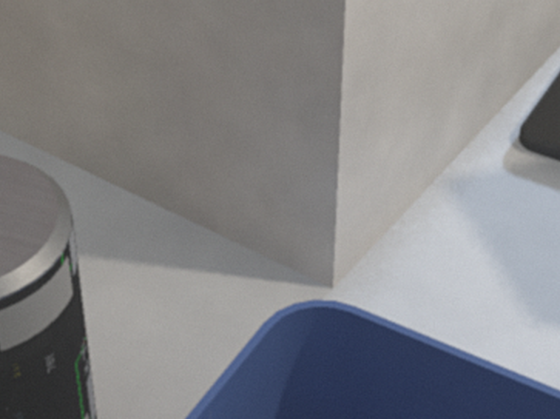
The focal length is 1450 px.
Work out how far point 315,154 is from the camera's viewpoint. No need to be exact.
Somewhere near 551 mm.
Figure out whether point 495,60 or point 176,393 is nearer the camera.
Point 176,393 is closer to the camera.
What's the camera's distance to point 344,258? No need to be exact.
588 mm, roughly.
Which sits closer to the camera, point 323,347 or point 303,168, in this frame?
Looks like point 323,347.
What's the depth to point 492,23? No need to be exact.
Estimated at 626 mm.
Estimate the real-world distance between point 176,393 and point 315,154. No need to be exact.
Around 105 mm.
